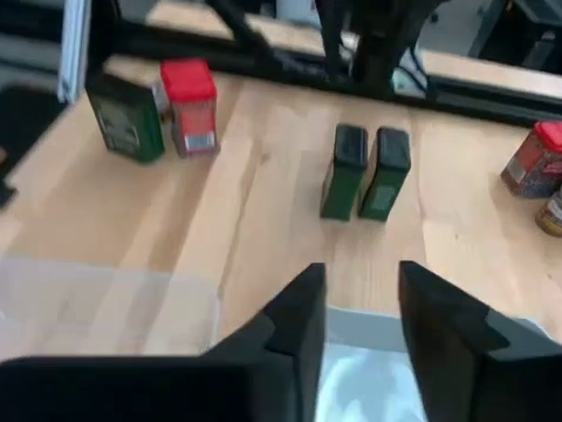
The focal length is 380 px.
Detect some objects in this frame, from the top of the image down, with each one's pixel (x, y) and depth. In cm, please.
- red-capped spice container: [189, 86], 36.7 cm
- green tin: [127, 115], 35.6 cm
- green tin: [390, 157], 34.5 cm
- green tin: [345, 171], 33.9 cm

